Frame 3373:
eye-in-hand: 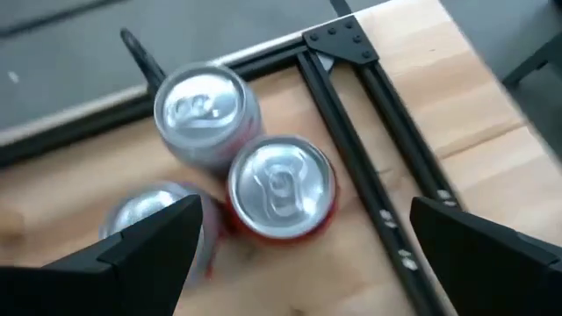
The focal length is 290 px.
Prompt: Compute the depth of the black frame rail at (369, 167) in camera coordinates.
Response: 257mm

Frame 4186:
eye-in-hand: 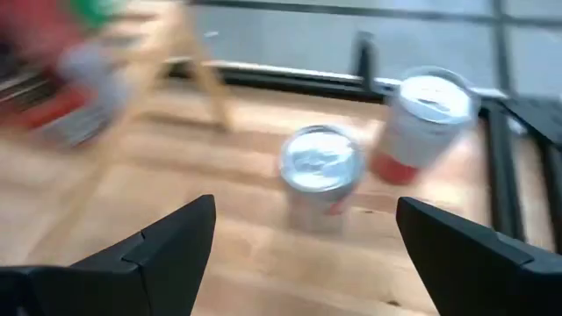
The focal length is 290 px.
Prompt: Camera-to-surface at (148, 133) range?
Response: 384mm

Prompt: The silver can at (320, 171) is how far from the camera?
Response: 204mm

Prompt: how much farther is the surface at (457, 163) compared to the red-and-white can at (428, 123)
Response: 104mm

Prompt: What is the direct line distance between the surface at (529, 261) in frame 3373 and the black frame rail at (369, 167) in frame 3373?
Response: 197mm

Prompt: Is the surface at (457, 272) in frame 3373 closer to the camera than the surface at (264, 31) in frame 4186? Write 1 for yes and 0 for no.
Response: 1

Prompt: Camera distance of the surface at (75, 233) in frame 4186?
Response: 330mm

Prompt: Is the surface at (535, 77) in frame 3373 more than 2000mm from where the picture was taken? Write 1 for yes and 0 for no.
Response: 0

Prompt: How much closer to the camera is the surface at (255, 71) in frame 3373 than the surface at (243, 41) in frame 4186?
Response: 1364mm

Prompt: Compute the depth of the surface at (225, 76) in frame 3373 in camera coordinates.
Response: 174mm

